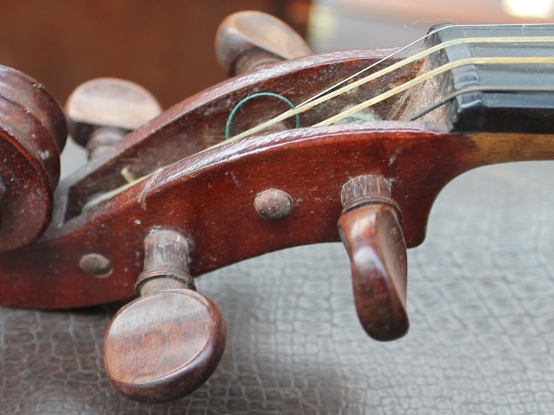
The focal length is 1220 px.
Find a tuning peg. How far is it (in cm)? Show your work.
Pixel: (165, 329)
Edges: (154, 401), (177, 233)
Size in pixels = sqrt((177 - 154)**2 + (401 - 233)**2) = 170 px
Actual size ~ 3.0 cm
Depth = focal length * actual size / size in pixels = 1220 * 3.0 / 170 = 21.5 cm
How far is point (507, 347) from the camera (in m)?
0.26
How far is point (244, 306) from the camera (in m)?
0.28
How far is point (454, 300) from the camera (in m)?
0.28
